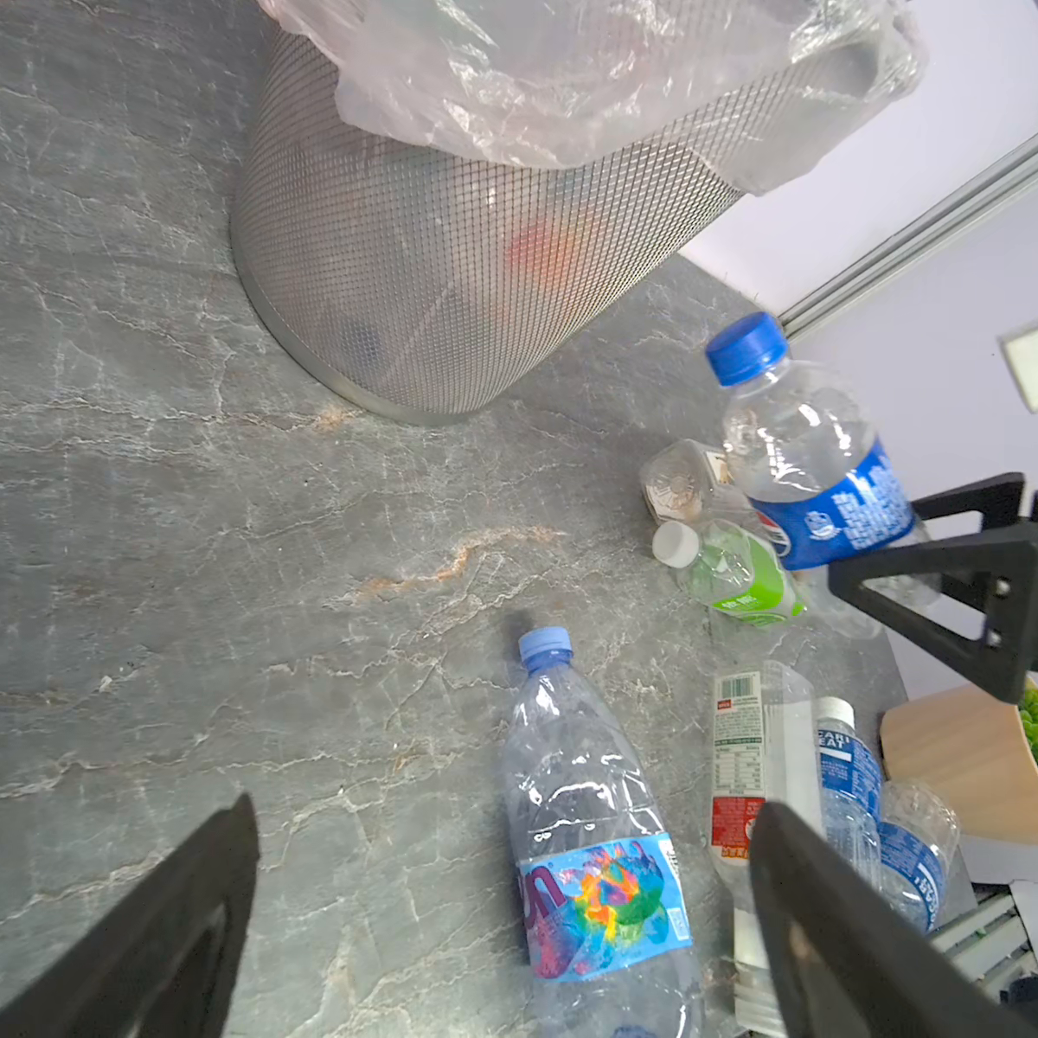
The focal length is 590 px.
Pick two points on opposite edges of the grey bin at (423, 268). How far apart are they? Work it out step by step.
Actual span ≈ 21.7 cm
Edge pixels: (236, 199), (617, 297)
Span in the image = √((617 − 236)² + (297 − 199)²) = 393 px
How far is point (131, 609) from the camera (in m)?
0.26
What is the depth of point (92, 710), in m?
0.24
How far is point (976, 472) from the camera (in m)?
0.72
